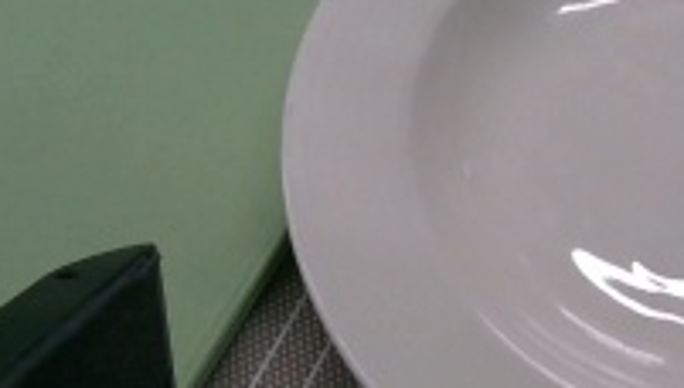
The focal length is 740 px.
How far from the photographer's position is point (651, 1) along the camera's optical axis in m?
0.21

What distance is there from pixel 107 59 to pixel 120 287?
0.18 metres

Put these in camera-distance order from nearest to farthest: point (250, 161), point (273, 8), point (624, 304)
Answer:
point (624, 304)
point (250, 161)
point (273, 8)

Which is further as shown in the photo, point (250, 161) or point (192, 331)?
point (250, 161)

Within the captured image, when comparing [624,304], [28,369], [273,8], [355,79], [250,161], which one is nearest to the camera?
[28,369]

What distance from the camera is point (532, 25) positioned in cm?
20.9

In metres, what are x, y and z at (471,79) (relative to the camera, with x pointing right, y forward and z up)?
(0.036, 0.201, 0.031)

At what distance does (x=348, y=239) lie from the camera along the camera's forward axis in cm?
17.0

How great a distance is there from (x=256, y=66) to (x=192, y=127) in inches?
1.09

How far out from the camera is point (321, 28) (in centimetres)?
19.7

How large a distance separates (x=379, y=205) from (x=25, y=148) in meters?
0.12

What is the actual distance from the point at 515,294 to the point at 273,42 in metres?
0.12

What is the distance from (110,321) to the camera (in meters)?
0.08

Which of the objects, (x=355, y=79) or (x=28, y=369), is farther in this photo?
(x=355, y=79)

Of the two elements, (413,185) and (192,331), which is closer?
(413,185)

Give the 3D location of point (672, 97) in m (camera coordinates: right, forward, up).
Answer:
(0.090, 0.193, 0.027)

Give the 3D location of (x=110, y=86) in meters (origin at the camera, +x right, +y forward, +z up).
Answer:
(-0.071, 0.248, 0.033)

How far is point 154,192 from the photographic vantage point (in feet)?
0.74

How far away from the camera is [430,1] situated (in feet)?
0.66

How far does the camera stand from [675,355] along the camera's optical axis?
161 mm

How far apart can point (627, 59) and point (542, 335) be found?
85 millimetres

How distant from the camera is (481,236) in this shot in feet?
0.60

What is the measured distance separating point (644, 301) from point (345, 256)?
73mm
